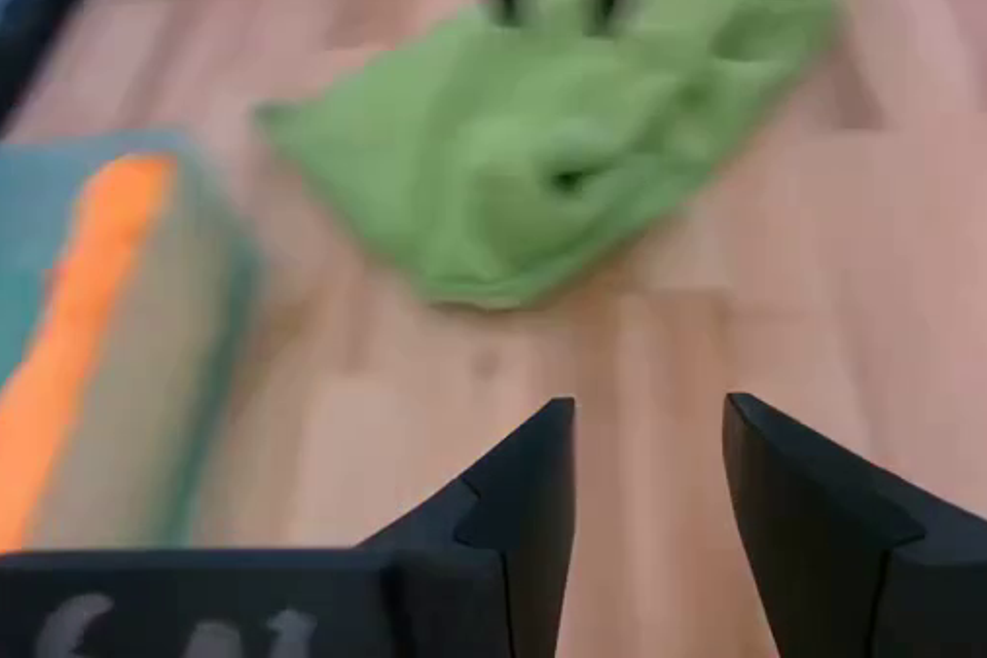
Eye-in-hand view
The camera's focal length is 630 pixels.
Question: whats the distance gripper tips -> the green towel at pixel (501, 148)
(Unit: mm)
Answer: ~183 mm

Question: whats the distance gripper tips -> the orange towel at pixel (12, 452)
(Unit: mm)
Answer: ~234 mm

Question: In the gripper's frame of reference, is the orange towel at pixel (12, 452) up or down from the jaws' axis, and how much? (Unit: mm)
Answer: 62 mm down

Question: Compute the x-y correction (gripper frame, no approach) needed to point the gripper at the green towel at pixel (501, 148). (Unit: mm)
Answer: 47 mm left; 30 mm up

